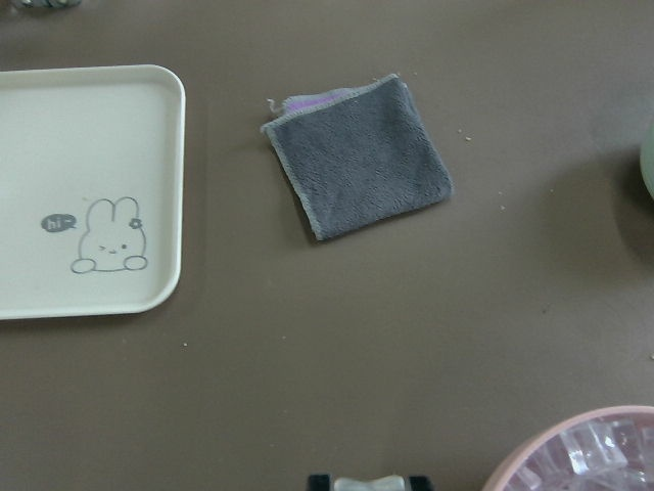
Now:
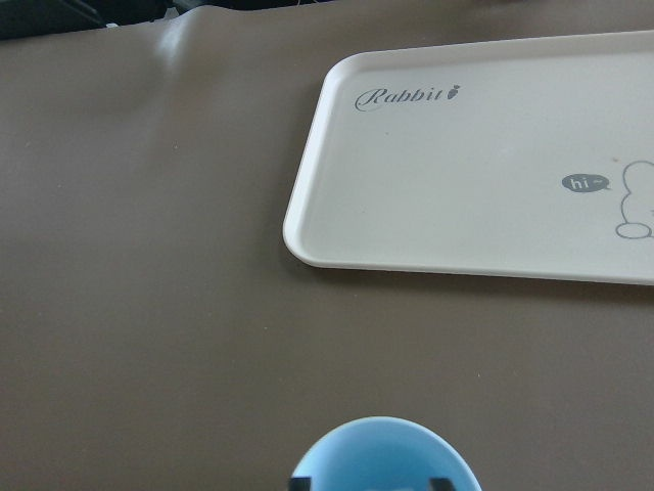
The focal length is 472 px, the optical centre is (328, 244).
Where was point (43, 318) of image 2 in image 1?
out of view
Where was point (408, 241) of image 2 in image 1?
out of view
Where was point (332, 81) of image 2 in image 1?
out of view
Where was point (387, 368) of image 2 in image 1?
out of view
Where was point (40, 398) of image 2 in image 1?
out of view
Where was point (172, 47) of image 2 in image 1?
out of view
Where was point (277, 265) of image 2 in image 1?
out of view
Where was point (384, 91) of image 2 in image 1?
out of view
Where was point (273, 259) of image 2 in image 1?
out of view
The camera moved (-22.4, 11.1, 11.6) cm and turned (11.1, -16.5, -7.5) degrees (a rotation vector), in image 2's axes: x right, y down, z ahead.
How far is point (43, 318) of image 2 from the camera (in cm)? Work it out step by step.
Same point in image 1: out of view, so can't triangulate
Depth ~ 37.0 cm
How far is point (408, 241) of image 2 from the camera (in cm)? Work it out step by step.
Same point in image 1: out of view, so can't triangulate
Depth ~ 32.7 cm
